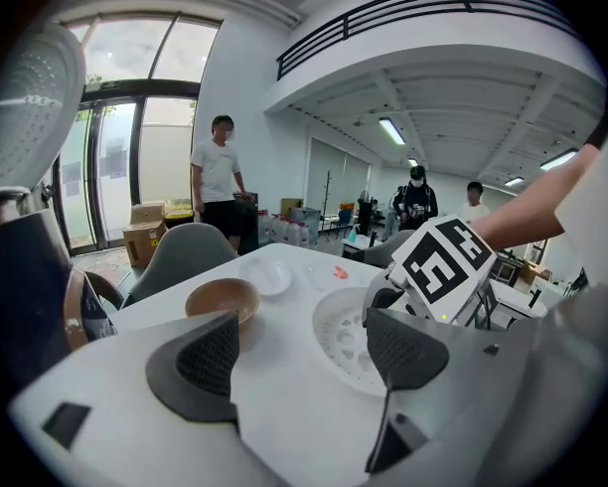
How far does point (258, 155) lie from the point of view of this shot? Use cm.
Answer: approximately 258 cm
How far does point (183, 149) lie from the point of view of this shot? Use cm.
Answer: approximately 189 cm
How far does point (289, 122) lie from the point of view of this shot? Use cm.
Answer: approximately 269 cm
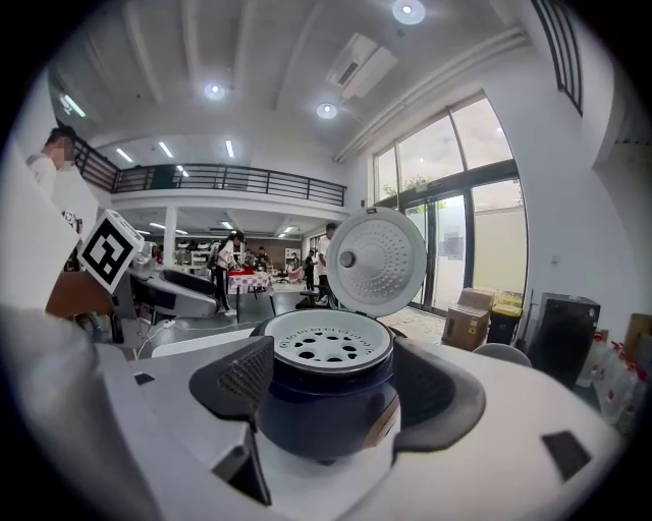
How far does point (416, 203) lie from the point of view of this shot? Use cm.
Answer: approximately 320 cm
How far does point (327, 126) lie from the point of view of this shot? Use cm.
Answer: approximately 420 cm
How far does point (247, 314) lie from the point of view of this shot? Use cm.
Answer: approximately 266 cm
